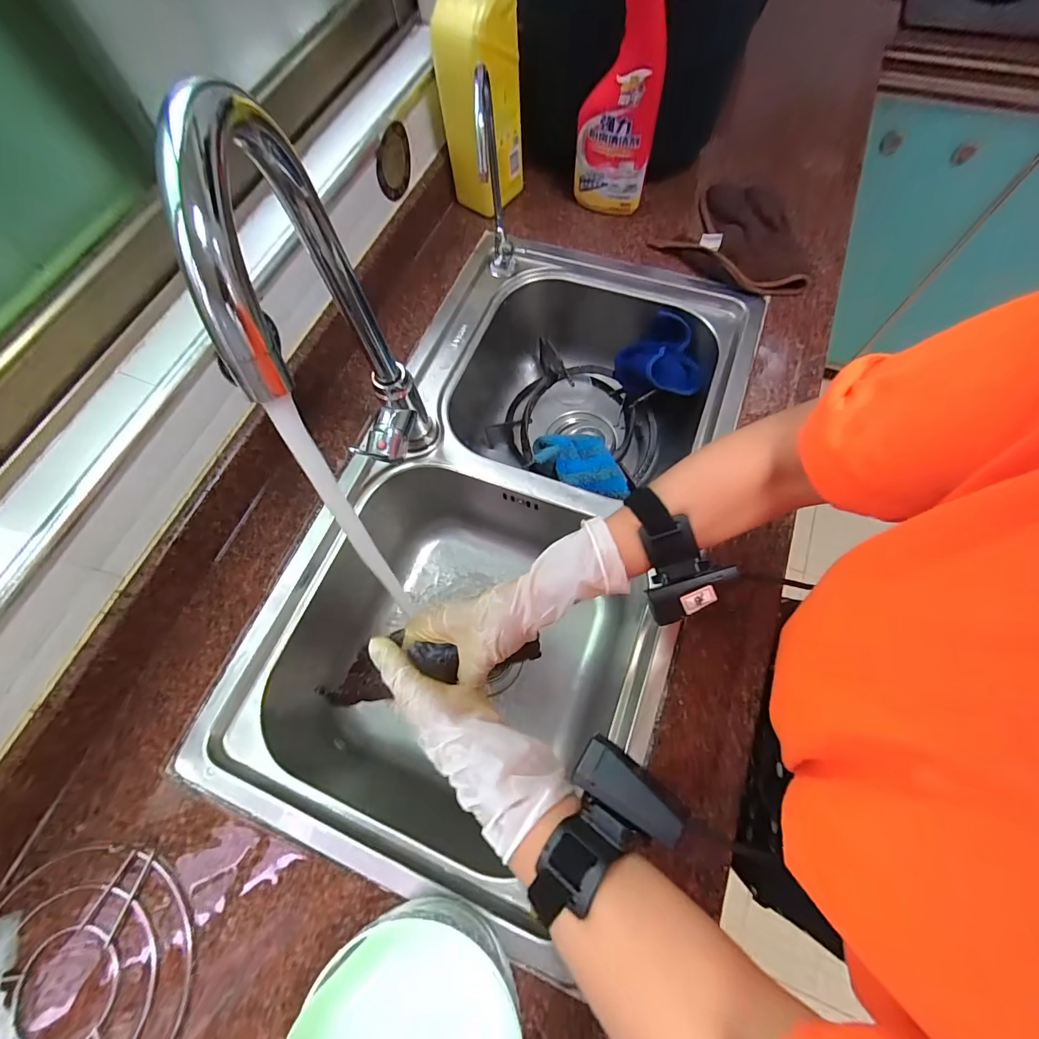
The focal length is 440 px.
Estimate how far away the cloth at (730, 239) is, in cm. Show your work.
Opposite edges: (648, 245), (802, 245)
Real size ≈ 20.4 cm
Size in pixels = 802 - 648 = 154 px
Distance = focal length * real size / size in pixels = 440 * 20.4 / 154 = 58.3 cm
